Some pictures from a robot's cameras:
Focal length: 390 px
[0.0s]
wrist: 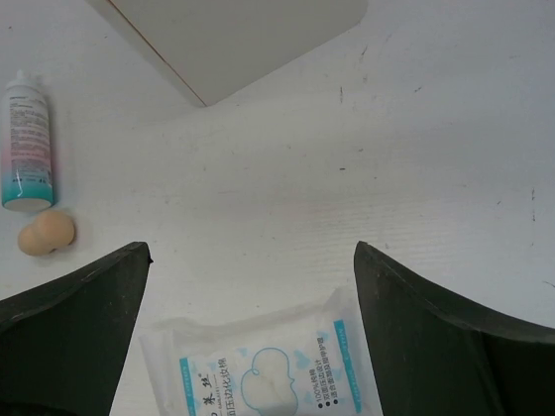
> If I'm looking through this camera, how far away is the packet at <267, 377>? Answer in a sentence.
From the viewpoint of this photo, the packet at <267, 377> is 26.4 cm away.
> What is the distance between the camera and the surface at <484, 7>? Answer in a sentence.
Along the camera's viewing axis, the surface at <484, 7> is 32.9 cm out.
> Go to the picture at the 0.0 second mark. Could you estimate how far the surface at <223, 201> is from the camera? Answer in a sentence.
The photo places the surface at <223, 201> at a depth of 35.1 cm.
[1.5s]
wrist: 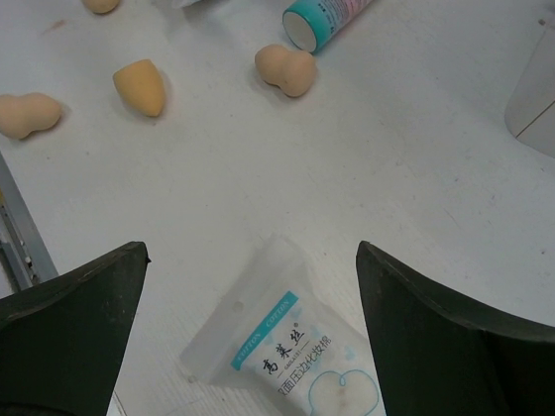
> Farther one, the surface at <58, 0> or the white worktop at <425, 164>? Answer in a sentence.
As for the surface at <58, 0> and the white worktop at <425, 164>, the farther away is the surface at <58, 0>.
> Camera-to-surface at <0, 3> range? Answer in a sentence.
The distance from the camera to the surface at <0, 3> is 41.4 cm.
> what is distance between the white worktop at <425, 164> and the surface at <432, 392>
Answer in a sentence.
distance from the white worktop at <425, 164> to the surface at <432, 392> is roughly 26.5 cm
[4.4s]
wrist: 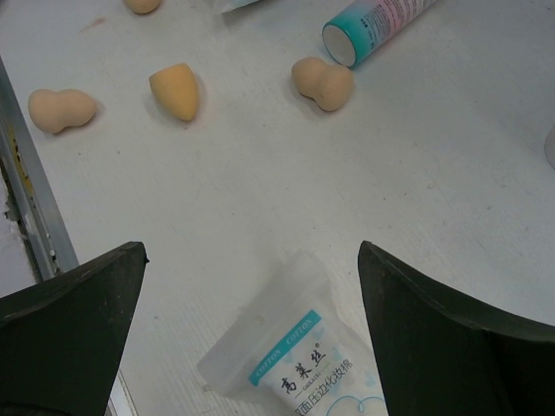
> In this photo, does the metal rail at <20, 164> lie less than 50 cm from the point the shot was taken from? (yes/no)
Yes.
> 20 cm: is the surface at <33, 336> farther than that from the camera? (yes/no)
No.
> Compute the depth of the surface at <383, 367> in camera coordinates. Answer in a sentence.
The z-distance from the camera to the surface at <383, 367> is 12.1 cm.
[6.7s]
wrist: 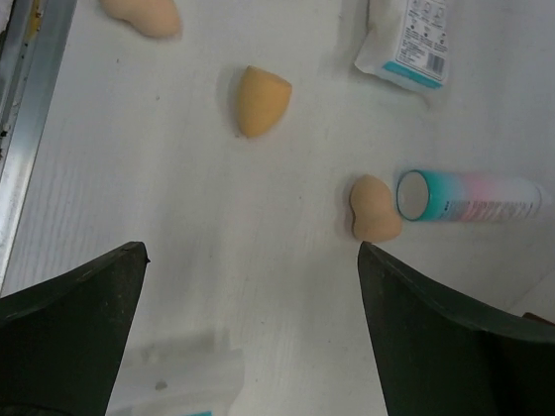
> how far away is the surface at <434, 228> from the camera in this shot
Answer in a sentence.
The distance from the camera to the surface at <434, 228> is 36.5 cm.
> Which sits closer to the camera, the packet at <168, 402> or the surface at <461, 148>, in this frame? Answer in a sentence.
For the packet at <168, 402> versus the surface at <461, 148>, closer to the camera is the packet at <168, 402>.
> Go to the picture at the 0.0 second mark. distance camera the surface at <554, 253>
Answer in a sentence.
The surface at <554, 253> sits 27.7 cm from the camera.
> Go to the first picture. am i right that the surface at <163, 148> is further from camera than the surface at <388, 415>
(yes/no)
Yes.
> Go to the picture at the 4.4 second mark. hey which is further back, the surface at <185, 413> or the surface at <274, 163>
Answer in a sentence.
Of the surface at <185, 413> and the surface at <274, 163>, the camera is farther from the surface at <274, 163>.
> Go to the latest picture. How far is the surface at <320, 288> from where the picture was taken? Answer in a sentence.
The estimated depth of the surface at <320, 288> from the camera is 32.6 cm.
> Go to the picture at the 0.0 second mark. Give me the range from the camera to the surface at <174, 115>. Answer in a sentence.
In camera coordinates, the surface at <174, 115> has a depth of 38.4 cm.
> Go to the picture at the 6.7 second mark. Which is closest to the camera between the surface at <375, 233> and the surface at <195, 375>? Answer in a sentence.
Comparing the surface at <375, 233> with the surface at <195, 375>, the nearer to the camera is the surface at <195, 375>.
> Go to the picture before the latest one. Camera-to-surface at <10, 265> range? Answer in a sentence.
The surface at <10, 265> is at a depth of 32.2 cm.
